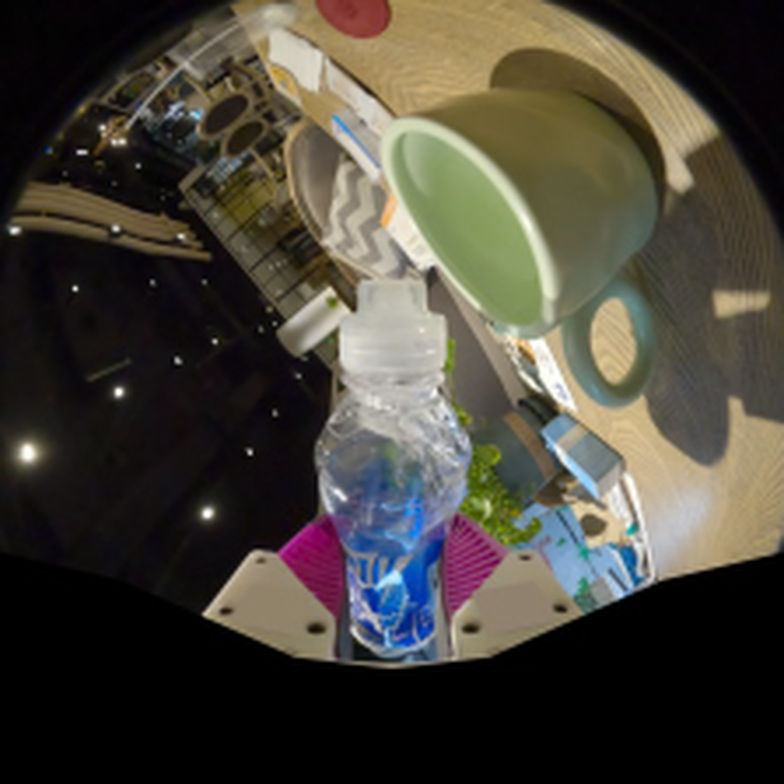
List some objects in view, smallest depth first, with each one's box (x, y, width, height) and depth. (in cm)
- green mug: [382, 88, 276, 318], 6.1 cm
- light blue box: [542, 413, 84, 87], 27.6 cm
- green plant: [444, 340, 95, 206], 35.4 cm
- gray zigzag cushion: [322, 154, 88, 126], 102.5 cm
- white cylinder: [276, 287, 74, 70], 514.9 cm

